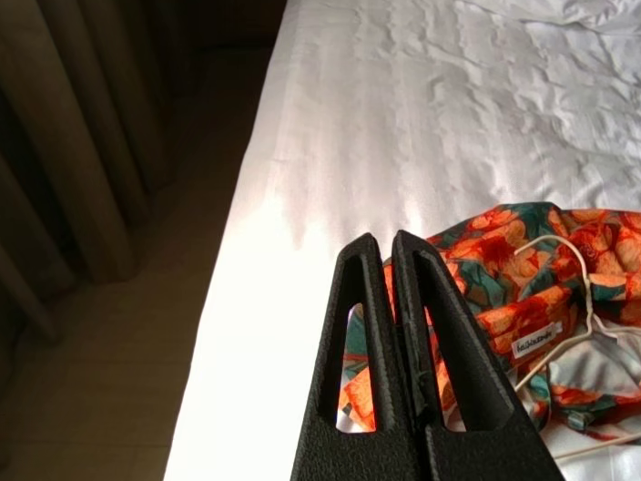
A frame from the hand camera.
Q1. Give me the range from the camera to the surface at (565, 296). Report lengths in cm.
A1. ~58.4 cm.

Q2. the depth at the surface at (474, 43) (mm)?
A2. ~1091 mm.

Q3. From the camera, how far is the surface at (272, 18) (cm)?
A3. ~225.7 cm.

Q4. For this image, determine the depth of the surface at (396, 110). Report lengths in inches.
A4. ~37.4 in.

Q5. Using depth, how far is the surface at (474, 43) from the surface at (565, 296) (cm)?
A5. ~65.4 cm.

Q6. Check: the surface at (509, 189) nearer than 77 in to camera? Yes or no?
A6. Yes.

